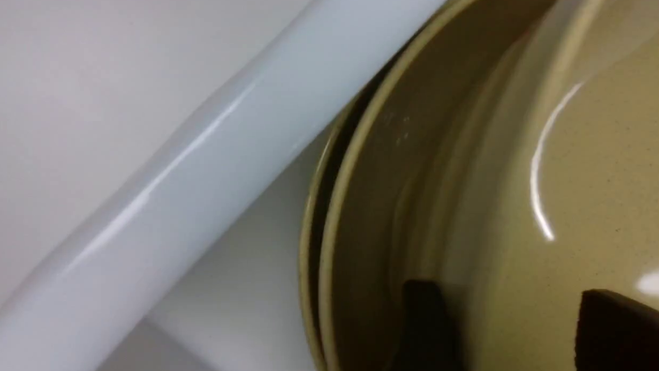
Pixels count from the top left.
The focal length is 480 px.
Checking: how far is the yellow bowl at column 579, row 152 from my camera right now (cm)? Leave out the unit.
16.9
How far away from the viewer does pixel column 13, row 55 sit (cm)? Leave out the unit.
22.1
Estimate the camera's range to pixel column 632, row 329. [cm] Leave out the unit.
9.6
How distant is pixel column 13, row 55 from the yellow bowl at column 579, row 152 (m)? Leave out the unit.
0.240
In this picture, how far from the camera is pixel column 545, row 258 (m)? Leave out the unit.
0.176
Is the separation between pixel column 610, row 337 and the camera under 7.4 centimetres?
No
